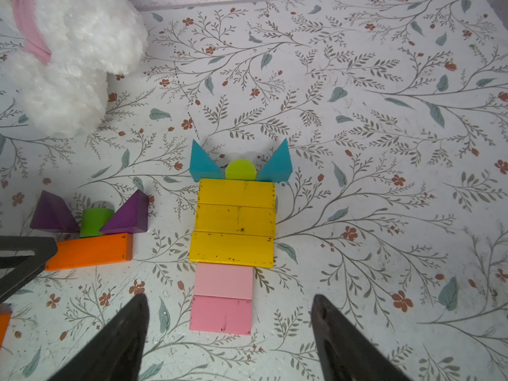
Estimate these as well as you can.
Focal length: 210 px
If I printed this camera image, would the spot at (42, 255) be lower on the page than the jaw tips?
Nope
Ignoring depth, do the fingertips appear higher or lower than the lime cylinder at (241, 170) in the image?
Lower
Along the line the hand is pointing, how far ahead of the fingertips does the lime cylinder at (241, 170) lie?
16.3 cm
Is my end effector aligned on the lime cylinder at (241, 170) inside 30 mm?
Yep
